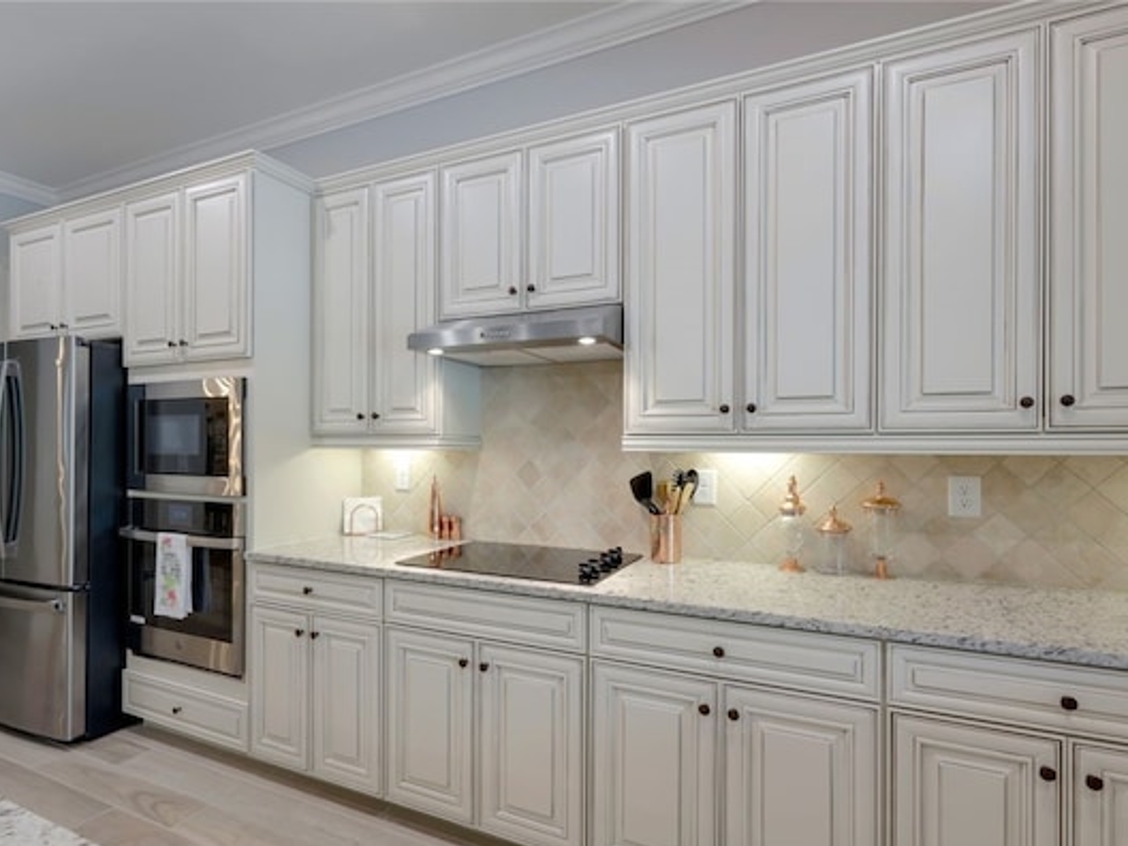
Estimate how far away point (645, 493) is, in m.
2.342
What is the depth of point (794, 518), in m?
2.211
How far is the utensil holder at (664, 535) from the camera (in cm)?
232.6
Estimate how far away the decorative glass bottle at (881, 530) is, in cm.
213.3
